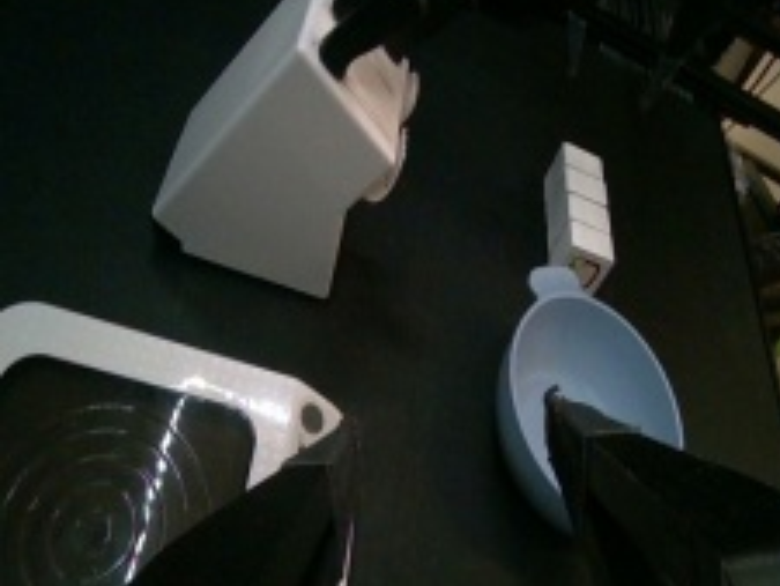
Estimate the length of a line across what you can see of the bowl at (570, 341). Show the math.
Actual size ≈ 11.4 cm
Edges: (501, 442), (640, 333)
Apparent size = √((640 - 501)² + (442 - 333)²) = 177 px
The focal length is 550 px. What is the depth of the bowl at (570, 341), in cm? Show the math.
Distance = focal length × actual size / apparent size = 550 × 11.4 / 177 = 35.4 cm
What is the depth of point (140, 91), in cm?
36.9
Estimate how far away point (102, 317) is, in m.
0.301
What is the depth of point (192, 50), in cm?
40.0
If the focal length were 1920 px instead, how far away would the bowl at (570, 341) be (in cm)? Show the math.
Distance = focal length × actual size / apparent size = 1920 × 11.4 / 177 = 123.7 cm
